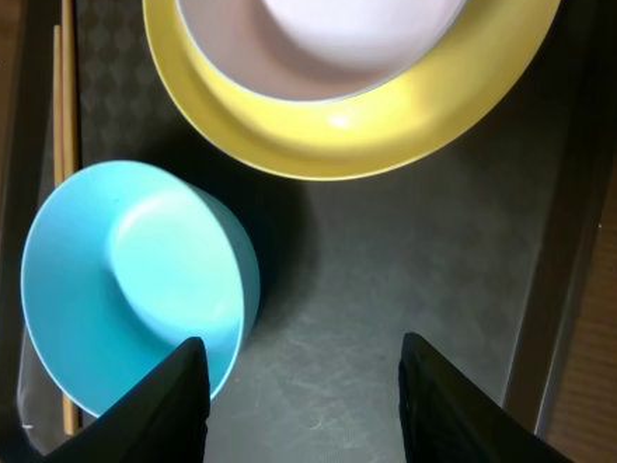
The up/down move of the end effector in its own frame that lines it up with the yellow plate at [324, 141] is 0.5 inches up.
Measured sideways from the fingers, the position of the light blue bowl at [140, 264] is 3.4 inches to the left.
The TCP must translate sideways to align with the yellow plate at [324, 141], by 0.5 inches to the right.
The gripper's remaining advance to be level with the yellow plate at [324, 141] is 5.3 inches.
In the pointing direction, the distance still to close between the jaws and the light blue bowl at [140, 264] is 5.6 inches.
